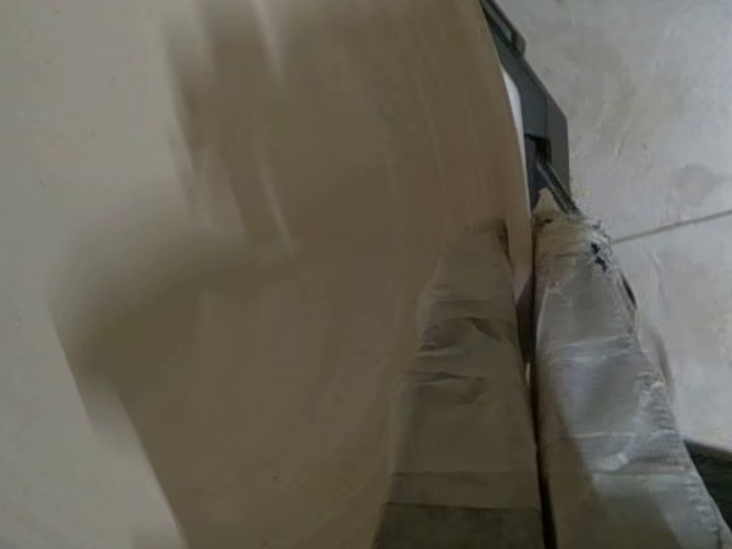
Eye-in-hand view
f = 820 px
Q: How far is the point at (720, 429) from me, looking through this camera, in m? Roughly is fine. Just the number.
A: 0.63
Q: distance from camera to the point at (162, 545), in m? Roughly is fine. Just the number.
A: 0.20
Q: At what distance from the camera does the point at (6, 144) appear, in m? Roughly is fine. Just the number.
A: 0.19
